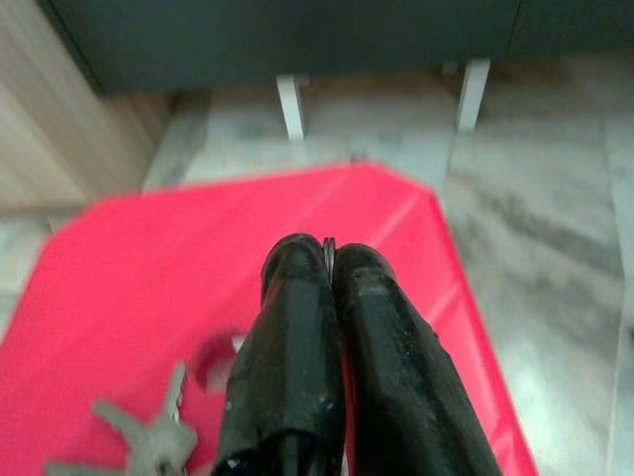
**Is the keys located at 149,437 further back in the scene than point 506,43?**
no

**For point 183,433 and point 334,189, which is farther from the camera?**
point 334,189

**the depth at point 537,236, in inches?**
28.7 inches

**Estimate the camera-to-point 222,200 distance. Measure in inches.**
10.2 inches

